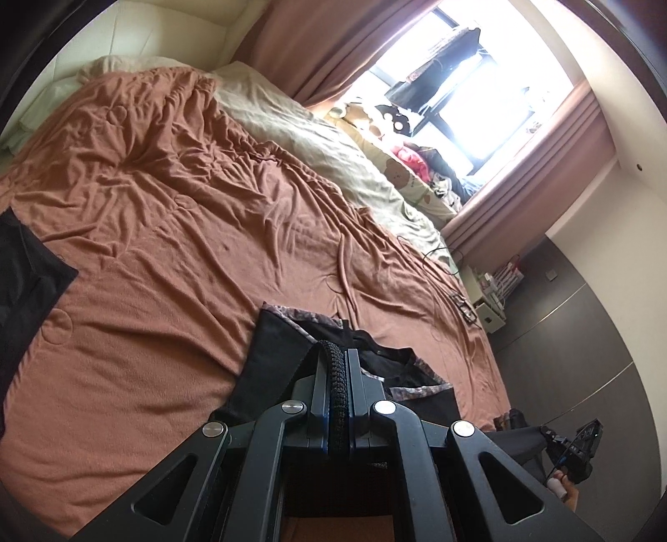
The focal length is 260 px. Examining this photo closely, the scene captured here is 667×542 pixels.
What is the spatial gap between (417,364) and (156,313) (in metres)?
0.546

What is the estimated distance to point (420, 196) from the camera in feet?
5.432

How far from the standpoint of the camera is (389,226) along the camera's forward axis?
1053 millimetres

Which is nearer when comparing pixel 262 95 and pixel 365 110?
pixel 262 95

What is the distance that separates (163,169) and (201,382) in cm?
48.0

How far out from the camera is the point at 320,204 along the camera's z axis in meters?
0.762

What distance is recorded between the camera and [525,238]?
1.624 meters

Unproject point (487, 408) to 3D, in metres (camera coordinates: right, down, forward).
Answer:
(0.517, 0.398, 0.684)

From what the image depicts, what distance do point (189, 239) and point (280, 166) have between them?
495 mm

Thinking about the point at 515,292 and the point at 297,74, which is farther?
the point at 515,292

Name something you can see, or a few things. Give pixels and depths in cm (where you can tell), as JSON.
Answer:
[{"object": "small black garment", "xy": [275, 359], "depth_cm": 36.6}, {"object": "dark folded garment", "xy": [21, 283]}, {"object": "rust-brown cover", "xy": [175, 233], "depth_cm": 40.0}]

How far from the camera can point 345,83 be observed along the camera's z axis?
1.033 meters

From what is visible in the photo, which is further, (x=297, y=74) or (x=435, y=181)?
(x=435, y=181)

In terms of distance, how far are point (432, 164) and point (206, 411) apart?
1.998 metres

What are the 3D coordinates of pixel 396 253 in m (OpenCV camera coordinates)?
(0.213, -0.127, 0.857)

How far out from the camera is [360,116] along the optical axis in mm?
1323

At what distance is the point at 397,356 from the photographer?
56.4cm

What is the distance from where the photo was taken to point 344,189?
3.033 ft
